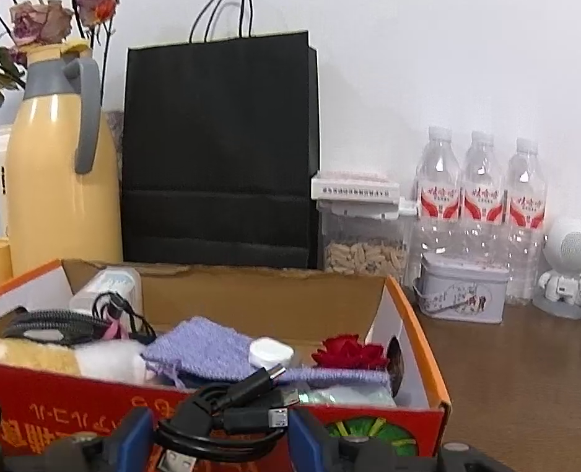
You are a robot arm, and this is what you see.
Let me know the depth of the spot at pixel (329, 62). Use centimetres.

It's roughly 62.7 centimetres from the lens.

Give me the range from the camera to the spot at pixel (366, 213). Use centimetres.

I'd say 50.9 centimetres.

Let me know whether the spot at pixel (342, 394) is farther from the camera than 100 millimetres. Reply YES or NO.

YES

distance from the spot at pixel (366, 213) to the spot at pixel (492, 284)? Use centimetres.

It's about 17.2 centimetres.

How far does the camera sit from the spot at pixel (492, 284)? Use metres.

Maybe 0.506 metres.

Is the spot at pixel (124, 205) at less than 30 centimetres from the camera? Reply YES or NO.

NO

